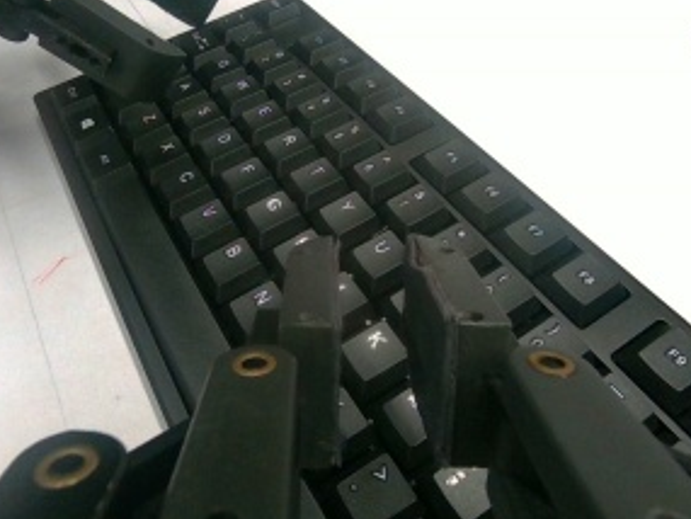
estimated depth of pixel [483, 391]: 7 cm
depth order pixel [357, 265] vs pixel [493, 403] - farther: Pixel [357, 265]
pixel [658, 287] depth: 17 cm
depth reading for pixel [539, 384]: 7 cm
